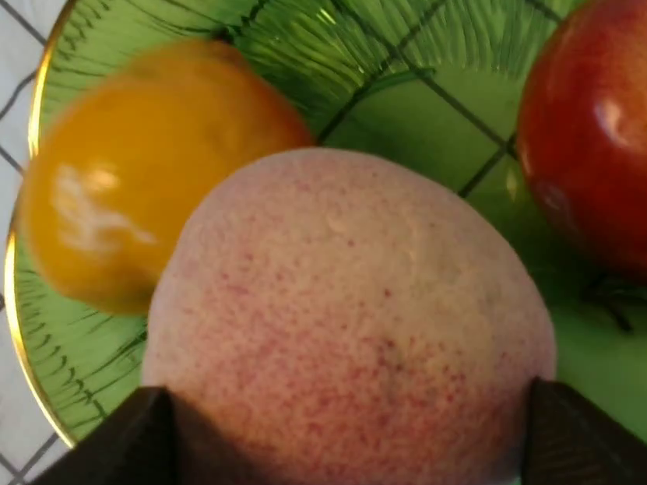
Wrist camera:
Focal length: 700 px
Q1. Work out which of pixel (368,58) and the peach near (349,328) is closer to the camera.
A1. The peach near (349,328)

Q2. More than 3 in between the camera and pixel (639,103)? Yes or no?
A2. Yes

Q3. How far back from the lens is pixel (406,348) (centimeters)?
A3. About 10 cm

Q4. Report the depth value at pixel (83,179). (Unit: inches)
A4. About 6 in

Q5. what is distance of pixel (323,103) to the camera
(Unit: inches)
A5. About 9 in

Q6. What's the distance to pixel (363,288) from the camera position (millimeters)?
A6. About 107 mm

